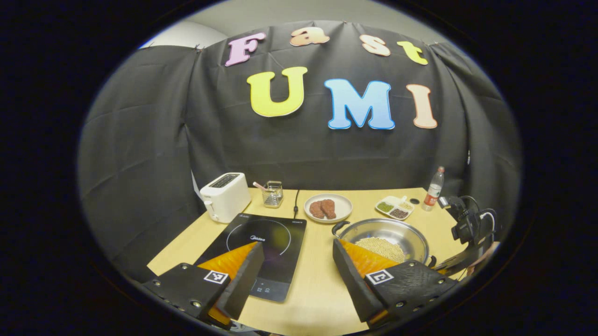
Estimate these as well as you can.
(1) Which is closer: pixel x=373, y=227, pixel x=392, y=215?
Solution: pixel x=373, y=227
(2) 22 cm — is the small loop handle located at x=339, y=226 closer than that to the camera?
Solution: nope
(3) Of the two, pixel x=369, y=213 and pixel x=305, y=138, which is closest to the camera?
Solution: pixel x=369, y=213
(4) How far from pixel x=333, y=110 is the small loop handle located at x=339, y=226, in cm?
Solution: 62.0 cm
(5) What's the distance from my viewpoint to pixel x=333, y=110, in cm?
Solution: 70.0 cm
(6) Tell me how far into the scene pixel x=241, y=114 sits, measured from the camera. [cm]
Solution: 77.3 cm
